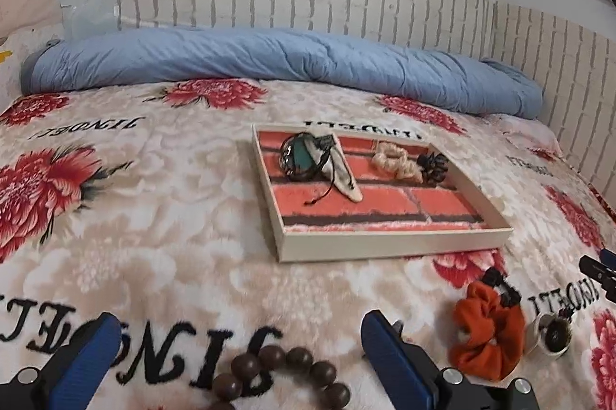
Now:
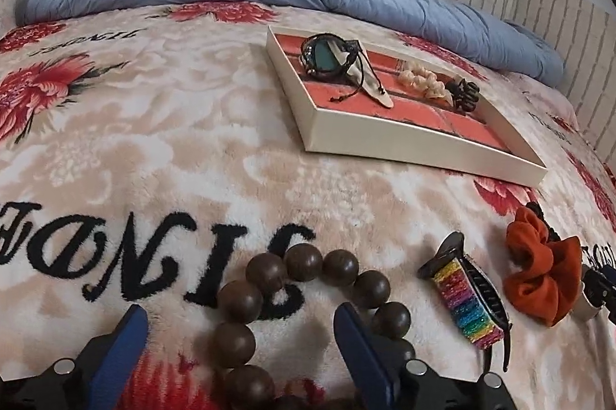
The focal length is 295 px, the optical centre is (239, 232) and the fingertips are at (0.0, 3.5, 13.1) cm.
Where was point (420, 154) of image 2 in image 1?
[379, 251]
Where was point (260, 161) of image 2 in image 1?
[242, 275]
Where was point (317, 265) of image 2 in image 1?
[281, 359]
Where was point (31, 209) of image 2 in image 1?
[67, 311]
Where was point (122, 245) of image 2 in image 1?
[143, 345]
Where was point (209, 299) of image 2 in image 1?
[206, 384]
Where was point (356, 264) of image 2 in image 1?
[311, 357]
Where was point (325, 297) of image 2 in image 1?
[288, 380]
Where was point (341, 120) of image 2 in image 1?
[305, 239]
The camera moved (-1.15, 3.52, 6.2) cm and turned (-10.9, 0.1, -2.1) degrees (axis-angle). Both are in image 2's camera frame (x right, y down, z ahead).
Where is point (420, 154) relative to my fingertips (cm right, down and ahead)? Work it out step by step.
Match in image 1: (379, 251)
Lens distortion: too large to triangulate
Depth ≈ 19.5 cm
Right of the camera ≈ 14.4 cm
Down from the camera ≈ -6.2 cm
From the fingertips = (right, down, depth) - fingertips = (14.4, -6.2, 19.5) - (0.0, 3.5, 13.1) = (14.4, -9.7, 6.4) cm
Is that point where the fingertips would close? no
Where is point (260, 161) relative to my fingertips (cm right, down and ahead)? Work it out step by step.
Match in image 1: (242, 275)
Lens distortion: small
Corrected for the turn = (242, 275) rotated by (10.9, -0.1, 2.1) degrees = (241, 219)
Disparity in y = 219 - 161 = 58 px
Pixels from centre = 219 - 232 = -13 px
Depth = (focal length · move down - pixels from centre · move ahead) / disparity = (295 · 3.52 - (-13) · 6.2) / 58 = (1038.4 - (-80.6)) / 58 = 1119 / 58 = 19.3 cm
Right of the camera ≈ 1.4 cm
Down from the camera ≈ -4.8 cm
From the fingertips = (right, down, depth) - fingertips = (1.4, -4.8, 19.3) - (0.0, 3.5, 13.1) = (1.4, -8.3, 6.2) cm
Is that point where the fingertips would close? no
